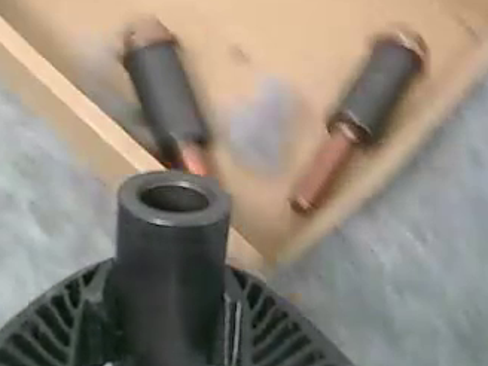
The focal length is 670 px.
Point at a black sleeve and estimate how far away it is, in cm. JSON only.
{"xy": [168, 249], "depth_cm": 10.7}
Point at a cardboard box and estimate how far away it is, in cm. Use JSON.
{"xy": [3, 46], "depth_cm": 19.2}
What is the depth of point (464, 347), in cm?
20.2
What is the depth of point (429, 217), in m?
0.219
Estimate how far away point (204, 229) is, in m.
0.107
